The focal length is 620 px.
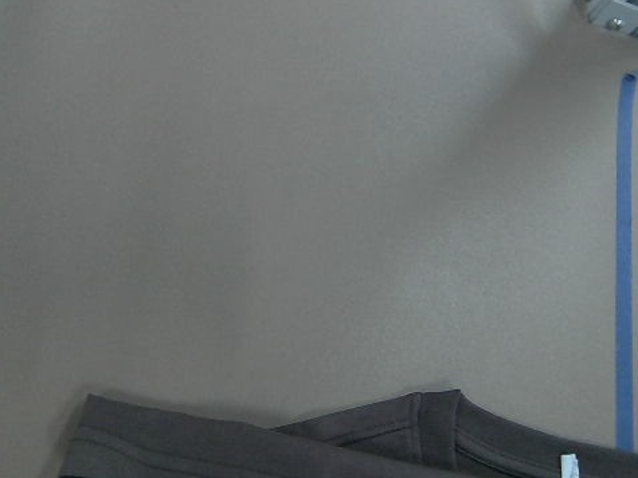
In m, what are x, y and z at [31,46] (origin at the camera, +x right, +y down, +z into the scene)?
(-0.146, -0.098, 0.311)

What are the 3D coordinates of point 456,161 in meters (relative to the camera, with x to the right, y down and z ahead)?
(0.076, -0.043, 0.353)

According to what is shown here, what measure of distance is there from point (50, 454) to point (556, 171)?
30.2 cm

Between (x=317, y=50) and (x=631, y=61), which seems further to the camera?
(x=631, y=61)

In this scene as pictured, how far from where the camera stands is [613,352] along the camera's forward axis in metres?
0.34

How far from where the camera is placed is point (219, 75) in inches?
13.13

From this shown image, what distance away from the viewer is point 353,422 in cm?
28.6

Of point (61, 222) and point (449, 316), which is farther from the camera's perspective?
point (449, 316)

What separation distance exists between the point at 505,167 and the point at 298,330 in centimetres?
15.7

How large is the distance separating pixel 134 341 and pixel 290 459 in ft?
0.28

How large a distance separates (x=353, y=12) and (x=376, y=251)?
0.15m

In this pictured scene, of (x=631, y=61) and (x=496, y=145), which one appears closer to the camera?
(x=496, y=145)

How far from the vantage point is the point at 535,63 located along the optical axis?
0.39 meters

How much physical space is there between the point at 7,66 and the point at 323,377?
21.8cm

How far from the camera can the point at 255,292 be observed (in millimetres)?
297

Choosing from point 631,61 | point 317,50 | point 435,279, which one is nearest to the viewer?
point 435,279

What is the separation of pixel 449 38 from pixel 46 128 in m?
0.24

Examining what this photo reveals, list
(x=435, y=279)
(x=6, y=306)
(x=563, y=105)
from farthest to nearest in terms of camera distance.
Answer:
1. (x=563, y=105)
2. (x=435, y=279)
3. (x=6, y=306)

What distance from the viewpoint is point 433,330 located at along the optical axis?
12.33 inches

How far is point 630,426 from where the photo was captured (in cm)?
32.3

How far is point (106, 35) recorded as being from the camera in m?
0.32

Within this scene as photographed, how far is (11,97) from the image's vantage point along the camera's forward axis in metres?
0.30

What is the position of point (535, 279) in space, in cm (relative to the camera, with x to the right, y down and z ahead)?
(11.5, 2.2, 33.9)
